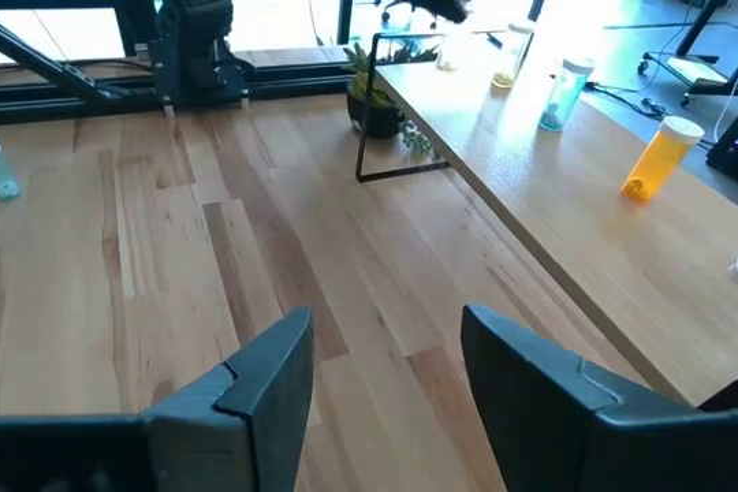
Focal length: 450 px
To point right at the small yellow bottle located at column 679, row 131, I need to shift 21.0 cm right and 2.4 cm up.
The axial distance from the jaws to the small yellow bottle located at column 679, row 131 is 21.1 cm.
